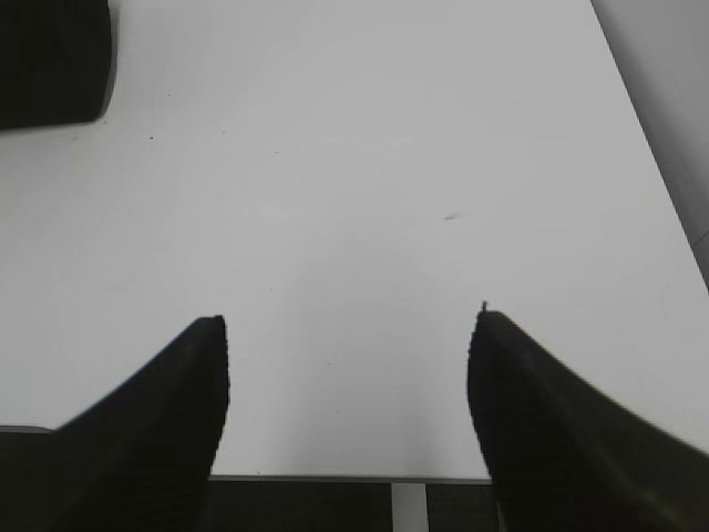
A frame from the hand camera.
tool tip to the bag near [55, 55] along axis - 294 mm
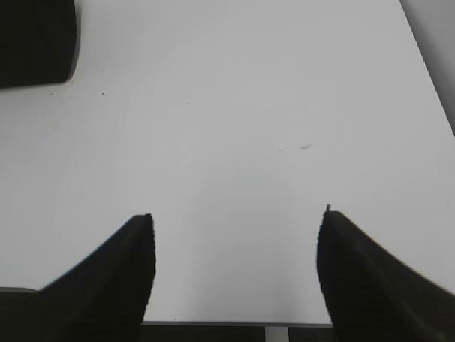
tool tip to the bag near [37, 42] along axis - 298 mm
